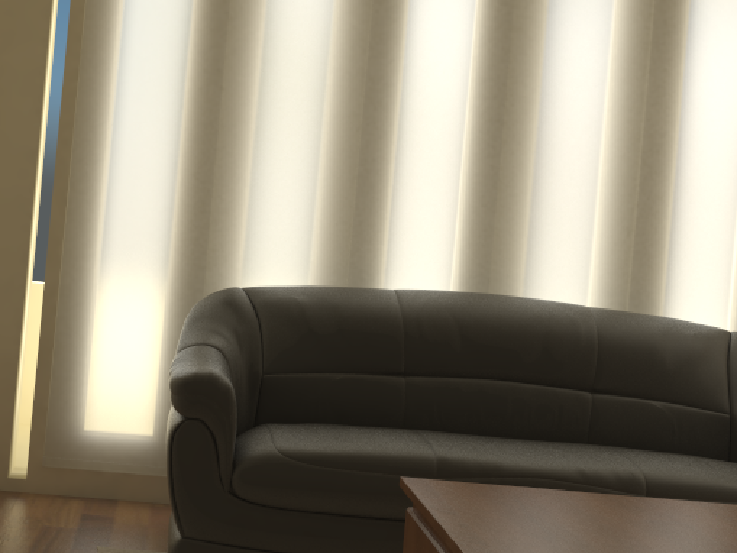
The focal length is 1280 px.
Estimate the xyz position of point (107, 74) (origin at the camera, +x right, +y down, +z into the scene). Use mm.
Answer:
(-995, -773, 4818)

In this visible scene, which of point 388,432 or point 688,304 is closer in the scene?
point 388,432

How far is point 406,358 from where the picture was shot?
4610mm

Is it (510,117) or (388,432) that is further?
(510,117)

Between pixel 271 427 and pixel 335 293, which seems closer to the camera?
pixel 271 427

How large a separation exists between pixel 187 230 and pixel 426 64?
1.13m

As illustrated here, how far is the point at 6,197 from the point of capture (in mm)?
4804

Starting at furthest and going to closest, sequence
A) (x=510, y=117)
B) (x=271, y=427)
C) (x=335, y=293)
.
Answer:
(x=510, y=117), (x=335, y=293), (x=271, y=427)

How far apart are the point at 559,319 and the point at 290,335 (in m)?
0.98

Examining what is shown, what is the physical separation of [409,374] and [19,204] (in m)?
1.61

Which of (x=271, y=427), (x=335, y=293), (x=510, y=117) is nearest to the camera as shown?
(x=271, y=427)

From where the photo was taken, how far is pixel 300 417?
454cm

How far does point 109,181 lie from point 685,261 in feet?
7.43

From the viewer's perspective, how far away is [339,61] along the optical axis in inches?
195

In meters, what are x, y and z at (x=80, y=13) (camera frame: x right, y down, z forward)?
(-1.10, -1.01, 4.81)

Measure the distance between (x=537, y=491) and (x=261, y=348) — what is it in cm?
140

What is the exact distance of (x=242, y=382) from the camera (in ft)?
14.8

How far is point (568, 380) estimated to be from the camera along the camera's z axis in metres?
4.70

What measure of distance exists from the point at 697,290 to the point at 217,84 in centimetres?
204

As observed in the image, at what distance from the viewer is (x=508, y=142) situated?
16.6 ft

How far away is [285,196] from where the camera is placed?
195 inches

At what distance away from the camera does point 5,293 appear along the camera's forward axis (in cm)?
482

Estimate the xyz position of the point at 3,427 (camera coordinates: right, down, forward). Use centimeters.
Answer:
(-140, 58, 485)
